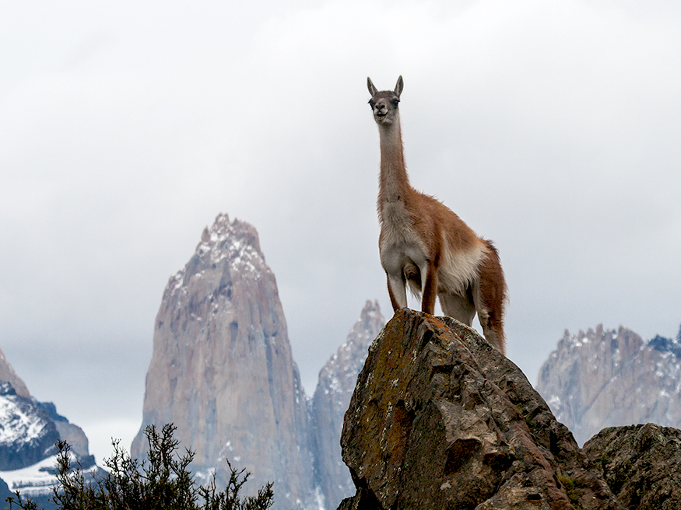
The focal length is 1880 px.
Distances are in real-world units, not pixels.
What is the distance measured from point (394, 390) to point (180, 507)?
3.06 m

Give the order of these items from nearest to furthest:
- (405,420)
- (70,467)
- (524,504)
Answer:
(524,504), (405,420), (70,467)

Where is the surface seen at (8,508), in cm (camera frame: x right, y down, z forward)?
(-438, 335, 2478)

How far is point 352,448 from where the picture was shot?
72.9ft

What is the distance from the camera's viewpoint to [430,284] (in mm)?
26386

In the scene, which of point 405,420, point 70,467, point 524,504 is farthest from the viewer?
point 70,467

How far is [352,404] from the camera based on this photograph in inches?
908

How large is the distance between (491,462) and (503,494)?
824 mm

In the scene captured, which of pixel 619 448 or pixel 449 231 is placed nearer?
pixel 619 448

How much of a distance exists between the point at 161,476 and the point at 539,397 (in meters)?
4.95

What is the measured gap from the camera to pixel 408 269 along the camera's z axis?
27262 mm

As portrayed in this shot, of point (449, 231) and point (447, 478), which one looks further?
point (449, 231)

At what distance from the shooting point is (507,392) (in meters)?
21.7

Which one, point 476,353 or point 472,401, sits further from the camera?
point 476,353

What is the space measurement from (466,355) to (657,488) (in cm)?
251

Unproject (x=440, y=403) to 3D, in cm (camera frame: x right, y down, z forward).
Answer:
(104, 156, 1959)

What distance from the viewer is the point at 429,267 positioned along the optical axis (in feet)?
87.3

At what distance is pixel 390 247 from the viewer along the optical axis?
27.0 m

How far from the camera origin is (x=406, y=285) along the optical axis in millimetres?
28122

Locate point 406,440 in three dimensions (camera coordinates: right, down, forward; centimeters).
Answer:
(72, 202, 2045)

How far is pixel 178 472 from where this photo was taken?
23.9 meters

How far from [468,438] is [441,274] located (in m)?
9.75

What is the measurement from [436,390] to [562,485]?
1.95 m
